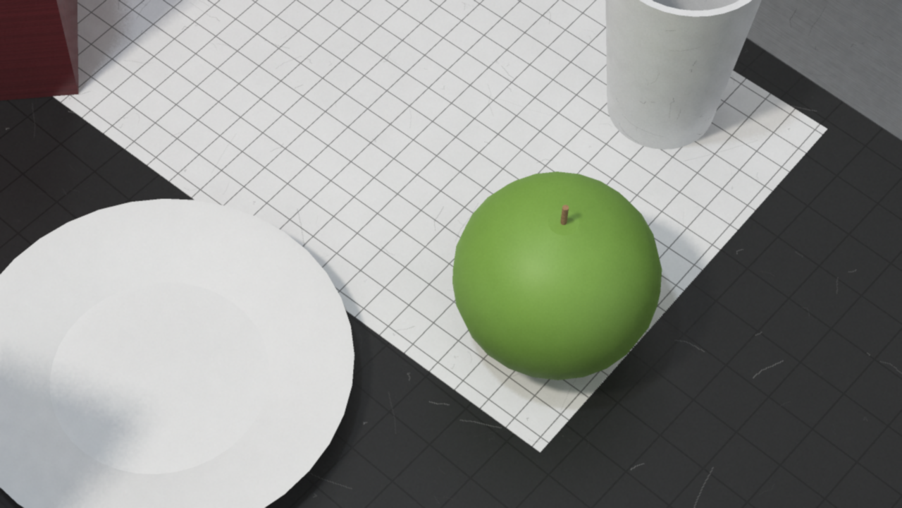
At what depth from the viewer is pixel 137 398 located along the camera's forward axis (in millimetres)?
761

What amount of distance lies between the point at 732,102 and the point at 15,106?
32.4cm

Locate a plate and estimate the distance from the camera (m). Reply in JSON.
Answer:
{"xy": [167, 361], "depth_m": 0.770}

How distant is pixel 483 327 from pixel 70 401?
0.17m

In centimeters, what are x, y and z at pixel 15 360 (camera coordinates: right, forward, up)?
(-17.6, 76.2, -4.3)

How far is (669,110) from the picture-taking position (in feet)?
2.66

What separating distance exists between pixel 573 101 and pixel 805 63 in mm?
996

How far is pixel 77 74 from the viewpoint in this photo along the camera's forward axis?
0.85 meters

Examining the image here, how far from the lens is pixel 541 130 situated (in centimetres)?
84.3

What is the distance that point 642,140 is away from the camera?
0.84 m

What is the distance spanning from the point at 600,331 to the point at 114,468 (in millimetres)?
199

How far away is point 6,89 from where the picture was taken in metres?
0.84

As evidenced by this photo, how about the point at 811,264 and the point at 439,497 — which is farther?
the point at 811,264

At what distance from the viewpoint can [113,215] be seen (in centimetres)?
79.5

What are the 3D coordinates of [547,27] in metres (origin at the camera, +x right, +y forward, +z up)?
(0.045, 0.876, 0.105)

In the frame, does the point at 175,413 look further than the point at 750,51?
No

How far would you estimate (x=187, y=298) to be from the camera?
78.7 cm

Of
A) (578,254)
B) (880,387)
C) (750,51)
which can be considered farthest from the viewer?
(750,51)
